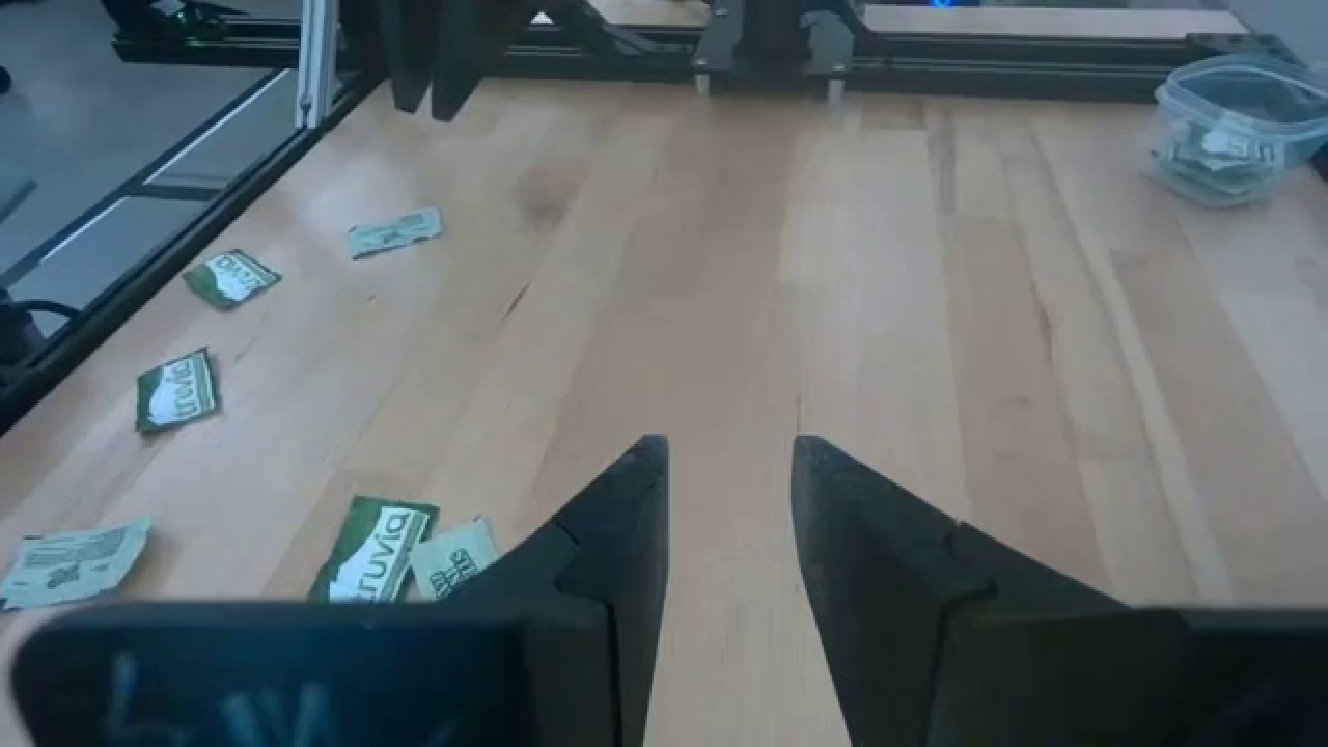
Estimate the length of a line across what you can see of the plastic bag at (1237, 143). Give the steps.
Actual span ~ 9.8 cm
Edge pixels: (1237, 54), (1237, 206)
Span in the image = 206 - 54 = 152 px
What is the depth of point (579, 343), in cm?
36.7
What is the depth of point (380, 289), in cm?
40.8
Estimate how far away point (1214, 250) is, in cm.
38.8
